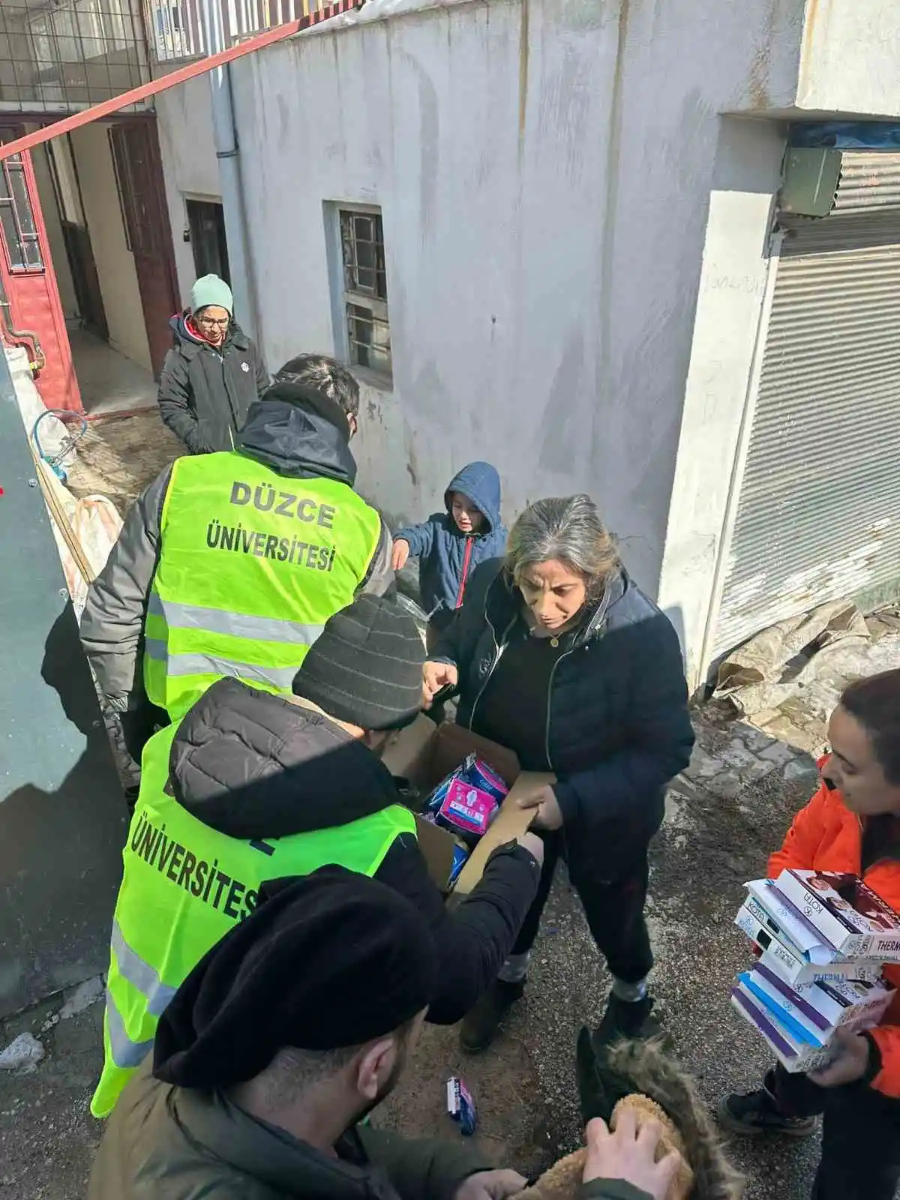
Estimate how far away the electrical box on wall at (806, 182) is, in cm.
325.2
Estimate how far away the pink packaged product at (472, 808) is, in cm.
219.9
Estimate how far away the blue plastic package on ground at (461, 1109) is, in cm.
232.3
